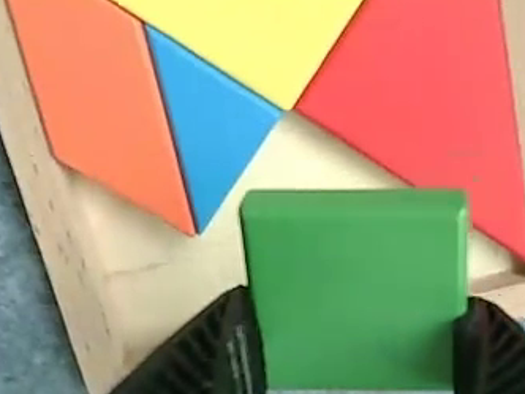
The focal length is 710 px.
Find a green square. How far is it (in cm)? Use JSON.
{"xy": [355, 269], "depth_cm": 11.6}
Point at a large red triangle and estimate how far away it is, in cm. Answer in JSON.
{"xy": [411, 86], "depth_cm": 15.8}
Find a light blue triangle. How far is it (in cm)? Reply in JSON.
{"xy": [222, 122], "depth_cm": 15.5}
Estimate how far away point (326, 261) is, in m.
0.115
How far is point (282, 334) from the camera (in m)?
0.122
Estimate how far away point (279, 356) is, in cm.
12.4
